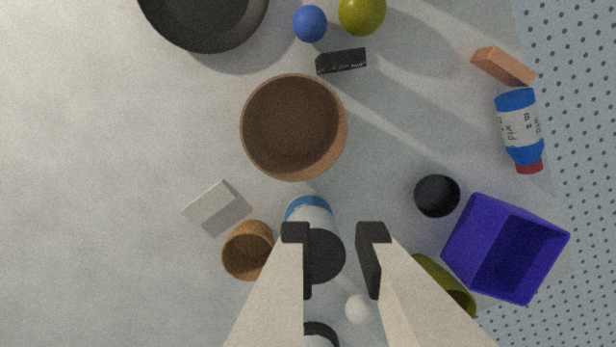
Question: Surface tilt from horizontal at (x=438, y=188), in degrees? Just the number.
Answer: 0

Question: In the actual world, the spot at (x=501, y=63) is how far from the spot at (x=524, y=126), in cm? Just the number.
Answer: 8

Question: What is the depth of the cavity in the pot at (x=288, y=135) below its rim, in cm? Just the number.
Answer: 7

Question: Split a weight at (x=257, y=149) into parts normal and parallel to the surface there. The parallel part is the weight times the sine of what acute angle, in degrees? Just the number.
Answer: 82

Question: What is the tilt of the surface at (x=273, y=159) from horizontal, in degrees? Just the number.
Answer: 79

